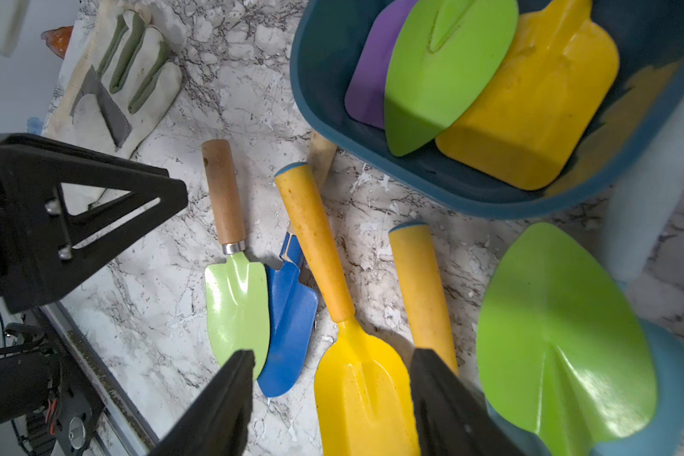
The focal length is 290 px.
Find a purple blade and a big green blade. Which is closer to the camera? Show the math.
Purple blade: at (364, 94), depth ≈ 20.1 cm
Big green blade: at (565, 361), depth ≈ 14.2 cm
Compare the depths: 14.2 < 20.1
Answer: big green blade
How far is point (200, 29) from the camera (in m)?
0.31
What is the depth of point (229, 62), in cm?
28.3
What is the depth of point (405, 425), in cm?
18.2
